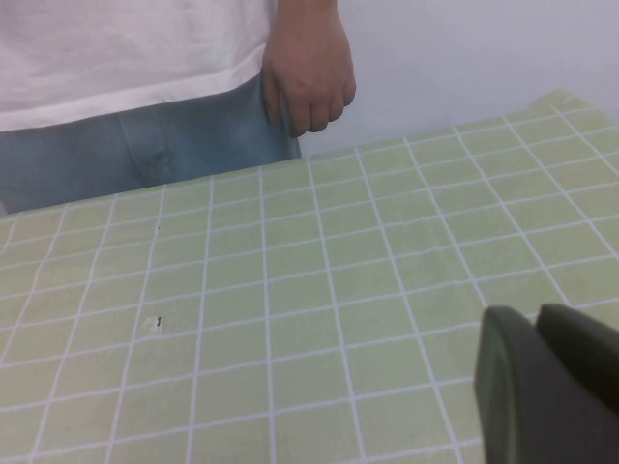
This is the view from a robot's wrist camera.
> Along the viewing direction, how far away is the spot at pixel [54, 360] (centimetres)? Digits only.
47.8
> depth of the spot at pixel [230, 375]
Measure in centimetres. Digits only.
43.5
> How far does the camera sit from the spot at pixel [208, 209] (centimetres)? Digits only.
65.3
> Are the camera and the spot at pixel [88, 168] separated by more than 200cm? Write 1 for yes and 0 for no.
0
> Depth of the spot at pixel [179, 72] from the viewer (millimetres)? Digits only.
620
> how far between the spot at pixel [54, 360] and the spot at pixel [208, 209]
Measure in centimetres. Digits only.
24.0
